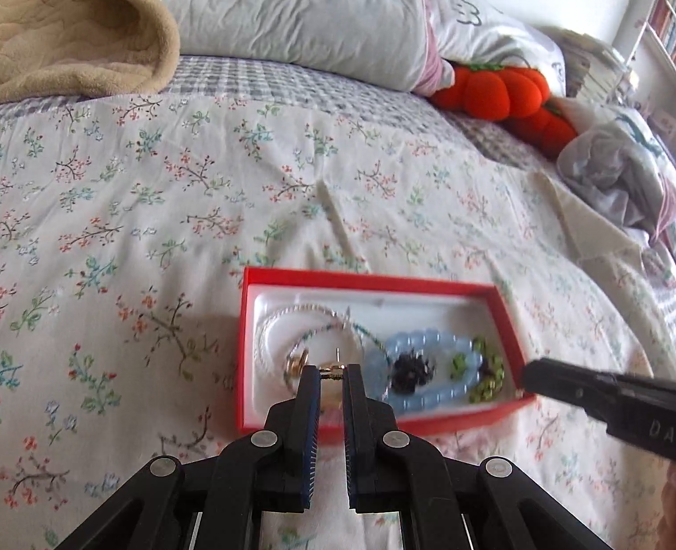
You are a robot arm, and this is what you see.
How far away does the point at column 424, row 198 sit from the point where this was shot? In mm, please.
Around 415 mm.
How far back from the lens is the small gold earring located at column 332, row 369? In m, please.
Around 0.122 m.
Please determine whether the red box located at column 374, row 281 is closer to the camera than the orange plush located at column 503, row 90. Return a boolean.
True
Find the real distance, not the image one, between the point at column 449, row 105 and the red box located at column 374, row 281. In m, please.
Around 0.711 m.
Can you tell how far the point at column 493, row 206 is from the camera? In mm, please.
Around 449 mm.
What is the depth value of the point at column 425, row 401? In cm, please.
Around 17.1 cm.
